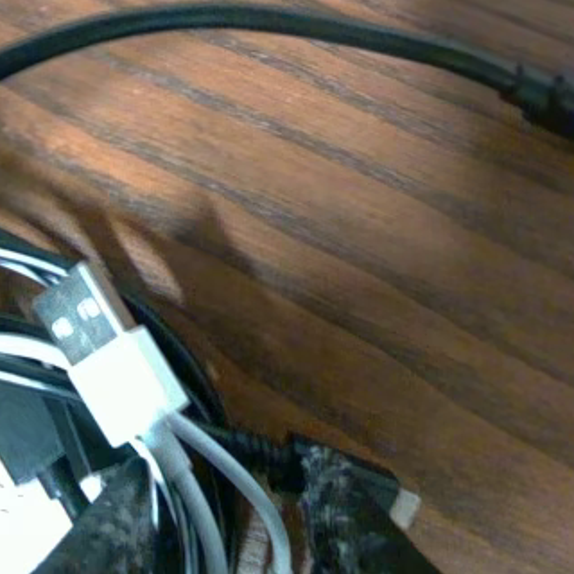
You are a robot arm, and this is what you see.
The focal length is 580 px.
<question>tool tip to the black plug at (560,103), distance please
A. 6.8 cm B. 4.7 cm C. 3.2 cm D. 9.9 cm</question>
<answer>D</answer>
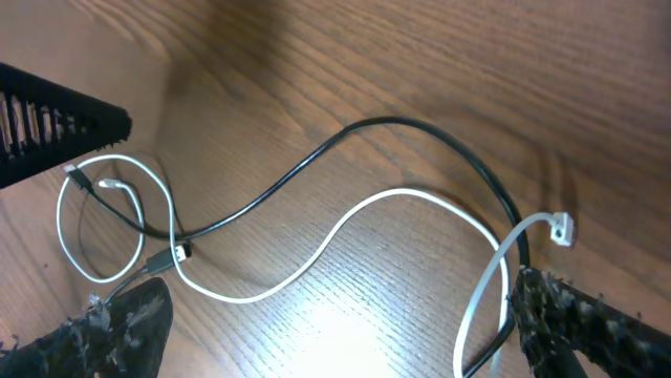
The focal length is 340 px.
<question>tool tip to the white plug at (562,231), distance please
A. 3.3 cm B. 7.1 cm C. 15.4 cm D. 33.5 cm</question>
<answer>C</answer>
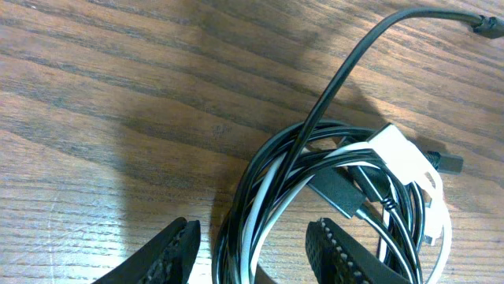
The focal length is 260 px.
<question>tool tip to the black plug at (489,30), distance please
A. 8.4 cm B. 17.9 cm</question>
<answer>B</answer>
